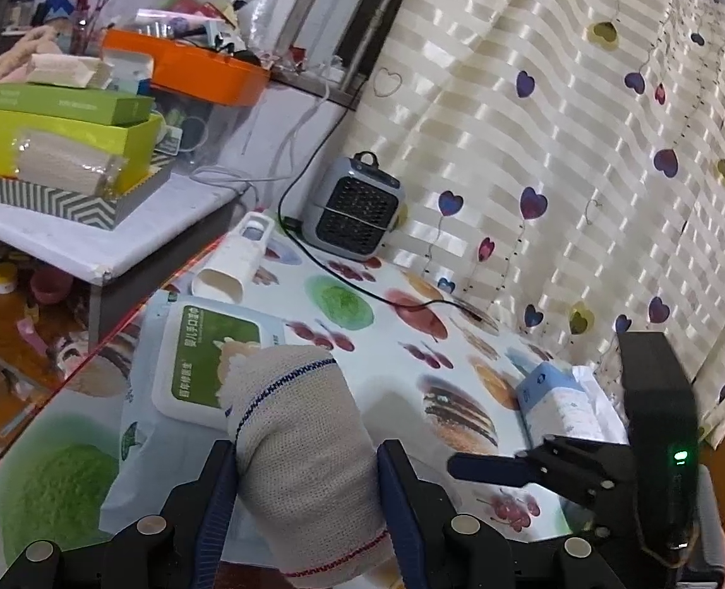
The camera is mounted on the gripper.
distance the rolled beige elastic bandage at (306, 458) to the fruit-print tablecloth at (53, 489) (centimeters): 15.3
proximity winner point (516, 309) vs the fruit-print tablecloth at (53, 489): fruit-print tablecloth at (53, 489)
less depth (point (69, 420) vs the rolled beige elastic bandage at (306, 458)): rolled beige elastic bandage at (306, 458)
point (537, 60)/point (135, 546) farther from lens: point (537, 60)
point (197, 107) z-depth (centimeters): 54.3
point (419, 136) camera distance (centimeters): 64.2
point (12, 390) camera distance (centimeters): 61.2
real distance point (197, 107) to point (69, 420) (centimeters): 54.3
